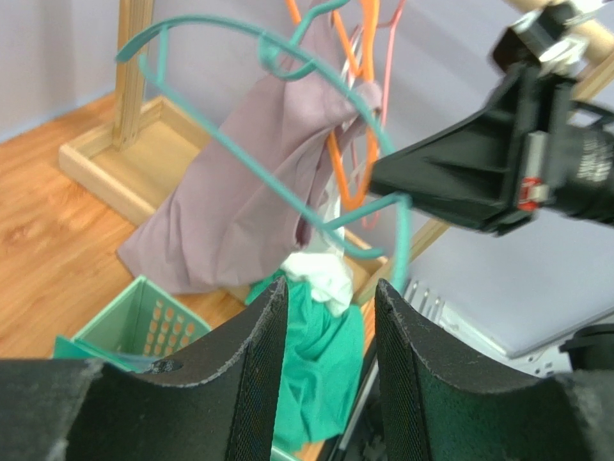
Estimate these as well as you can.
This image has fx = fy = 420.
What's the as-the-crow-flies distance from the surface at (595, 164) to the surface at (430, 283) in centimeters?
67
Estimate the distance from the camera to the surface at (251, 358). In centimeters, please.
8
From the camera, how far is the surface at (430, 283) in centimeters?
87
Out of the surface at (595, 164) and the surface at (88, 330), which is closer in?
surface at (595, 164)
